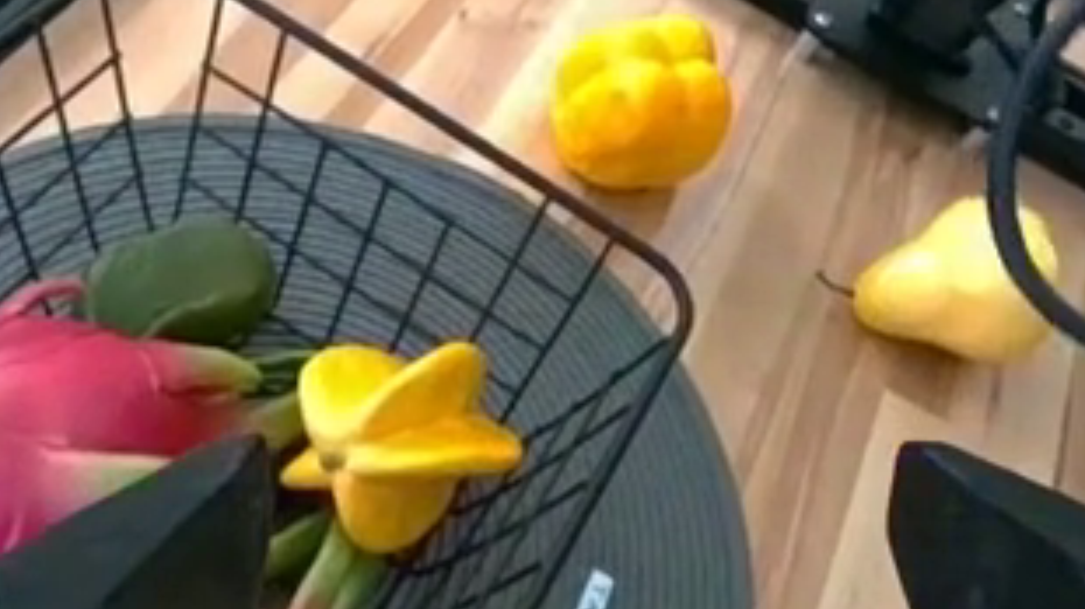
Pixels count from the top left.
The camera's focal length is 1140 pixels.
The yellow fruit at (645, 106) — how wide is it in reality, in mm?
Around 82mm across.
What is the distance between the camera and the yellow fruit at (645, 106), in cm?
The depth is 49.3cm.
